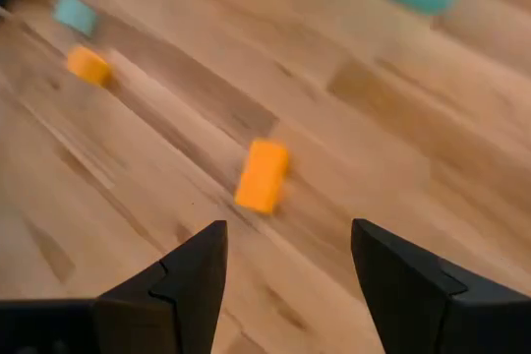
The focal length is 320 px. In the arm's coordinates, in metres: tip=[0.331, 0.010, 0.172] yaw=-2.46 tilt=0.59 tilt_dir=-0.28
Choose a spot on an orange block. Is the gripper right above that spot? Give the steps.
Orange block: pixel (264, 175)
Spot straight below the gripper: (349, 222)
Offset right in the picture ≈ -0.068 m
Offset up in the picture ≈ 0.040 m
Picture right, in the arm's axes = (cos(yaw), sin(yaw)) = (cos(-2.46), sin(-2.46)) = (-0.777, -0.630)
Picture up, in the arm's axes = (-sin(yaw), cos(yaw)) = (0.630, -0.777)
Move = offset right × picture right + offset up × picture up = -0.068 × (-0.777, -0.630) + 0.040 × (0.630, -0.777) = (0.078, 0.012) m
Target = tip + move = (0.331, 0.010) + (0.078, 0.012) = (0.409, 0.022) m
Distance to move = √(0.078² + 0.012²) = 0.079 m
Lined up (within 0.02 m)? 0.079 ≥ 0.02, so no
